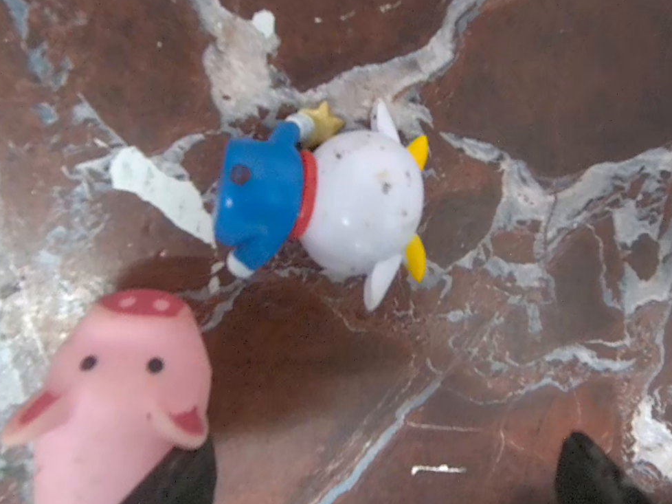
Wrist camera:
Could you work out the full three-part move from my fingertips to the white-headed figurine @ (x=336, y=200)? 0.3 inches left / 1.8 inches up / 0.7 inches forward
